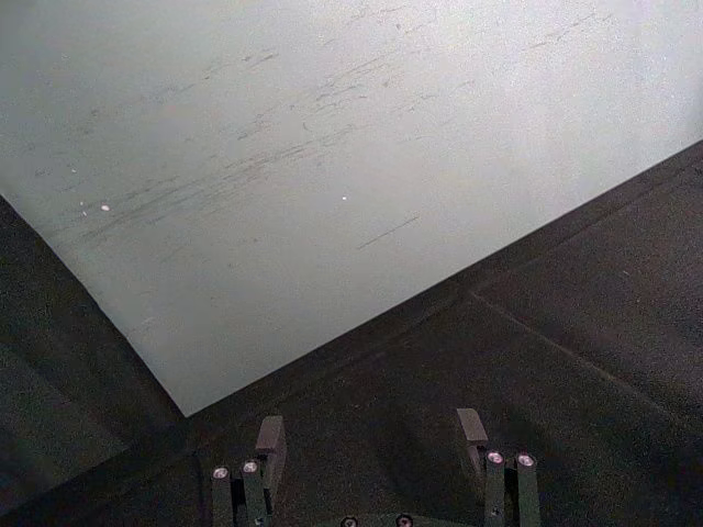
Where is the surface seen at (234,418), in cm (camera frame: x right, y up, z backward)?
(-10.5, -14.3, -38.0)

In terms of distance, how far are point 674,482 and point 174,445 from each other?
1.194 ft

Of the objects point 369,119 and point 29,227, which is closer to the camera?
point 29,227

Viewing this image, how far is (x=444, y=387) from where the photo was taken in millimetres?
324

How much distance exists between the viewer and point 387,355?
37.9 cm

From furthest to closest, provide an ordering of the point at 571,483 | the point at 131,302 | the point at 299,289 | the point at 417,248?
the point at 417,248, the point at 299,289, the point at 131,302, the point at 571,483

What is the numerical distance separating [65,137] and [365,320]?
0.531 meters

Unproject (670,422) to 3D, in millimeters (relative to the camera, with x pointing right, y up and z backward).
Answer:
(180, -94, -244)

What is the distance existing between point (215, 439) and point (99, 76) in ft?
1.568

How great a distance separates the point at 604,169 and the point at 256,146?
0.693 meters

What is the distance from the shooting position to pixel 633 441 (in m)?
0.240

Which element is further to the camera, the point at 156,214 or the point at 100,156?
the point at 156,214

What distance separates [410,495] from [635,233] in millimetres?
319

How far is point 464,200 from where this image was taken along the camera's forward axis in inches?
30.57

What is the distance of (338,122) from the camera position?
66.4 cm

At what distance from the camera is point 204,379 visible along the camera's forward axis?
72.0 cm

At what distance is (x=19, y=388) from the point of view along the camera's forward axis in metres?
0.520

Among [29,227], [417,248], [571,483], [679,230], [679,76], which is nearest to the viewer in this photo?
[571,483]

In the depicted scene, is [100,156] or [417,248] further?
[417,248]

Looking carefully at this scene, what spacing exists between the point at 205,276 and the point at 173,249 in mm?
63

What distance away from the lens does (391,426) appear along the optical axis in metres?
0.309

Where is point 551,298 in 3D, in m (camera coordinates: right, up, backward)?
(0.169, -0.035, -0.366)

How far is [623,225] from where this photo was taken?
42.1 centimetres
